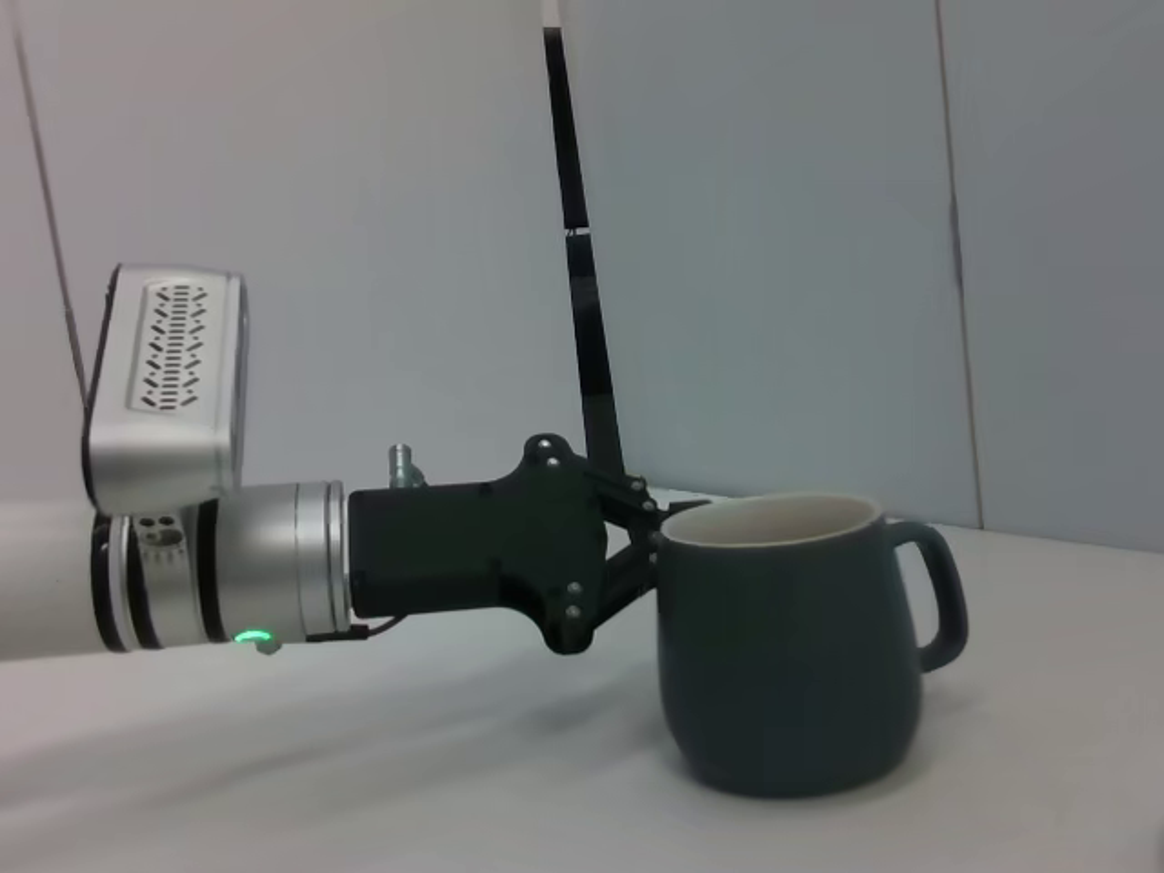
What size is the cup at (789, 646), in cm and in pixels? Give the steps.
True size ≈ 12.3 cm
Edges: (660, 651), (967, 640)
Apparent size = √((967 - 660)² + (651 - 640)²) = 307 px
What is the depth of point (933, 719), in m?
0.42
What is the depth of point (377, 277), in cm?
89.1
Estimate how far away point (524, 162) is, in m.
0.95
